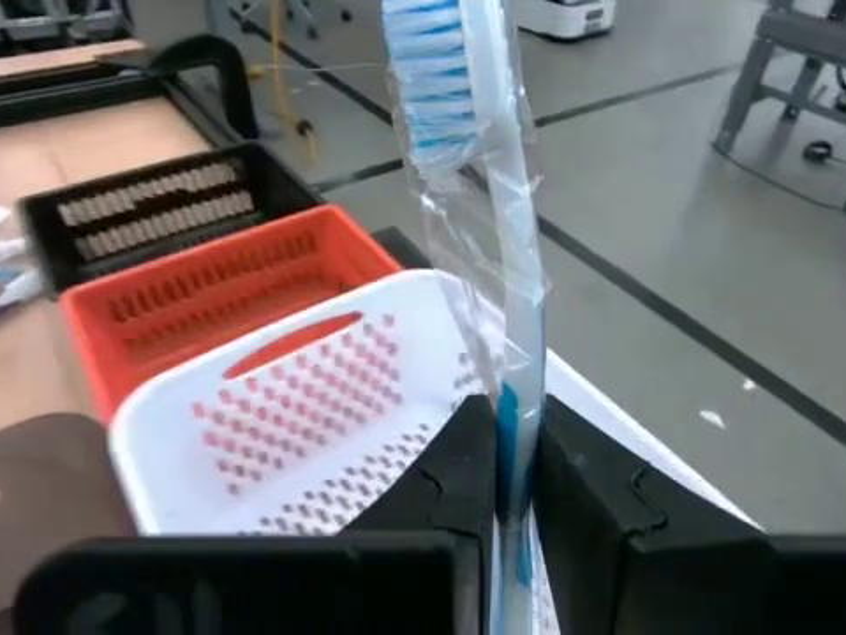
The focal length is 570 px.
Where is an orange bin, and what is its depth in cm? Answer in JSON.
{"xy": [155, 314], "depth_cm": 30.4}
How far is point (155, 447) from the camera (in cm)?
20.1
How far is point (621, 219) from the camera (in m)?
2.01
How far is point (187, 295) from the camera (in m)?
0.31
